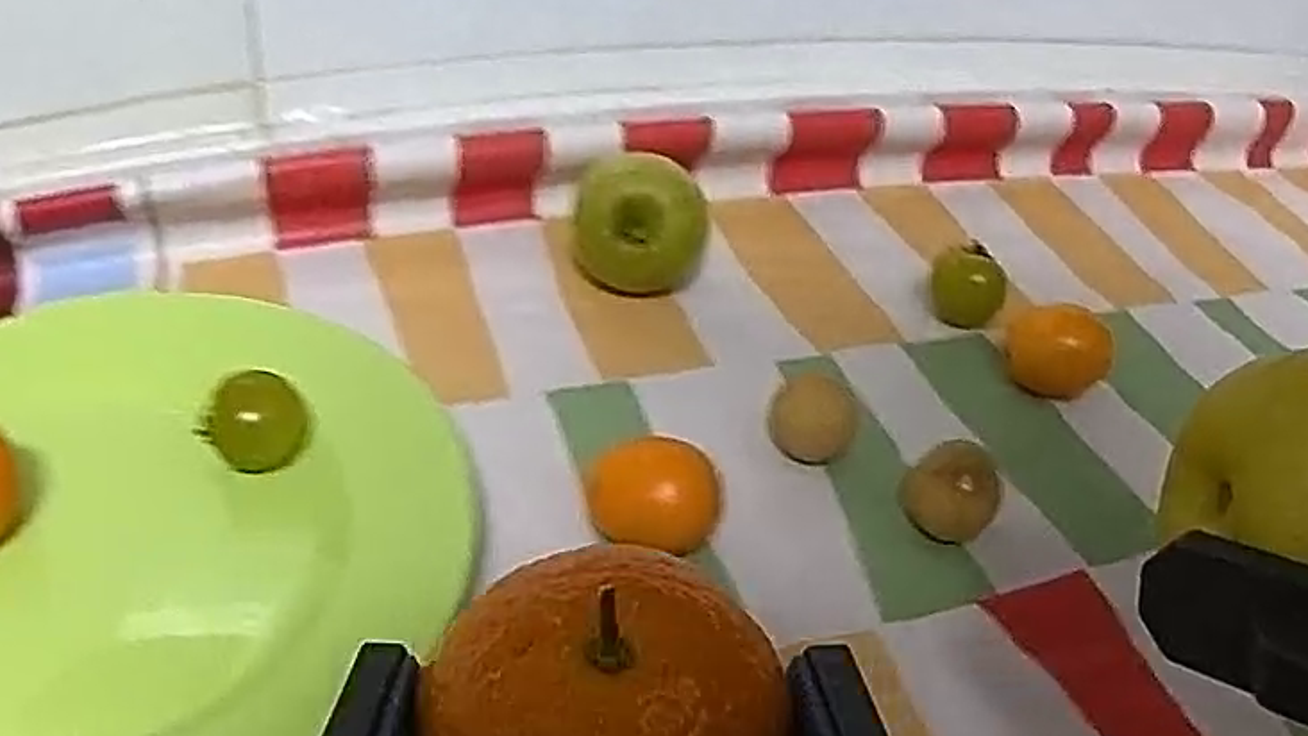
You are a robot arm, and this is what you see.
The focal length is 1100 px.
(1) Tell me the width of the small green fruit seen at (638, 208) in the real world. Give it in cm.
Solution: 4.6
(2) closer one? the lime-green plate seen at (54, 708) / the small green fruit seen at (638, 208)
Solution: lime-green plate
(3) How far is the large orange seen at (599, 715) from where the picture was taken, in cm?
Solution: 9.6
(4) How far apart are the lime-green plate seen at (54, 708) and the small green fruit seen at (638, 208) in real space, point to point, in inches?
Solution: 9.5
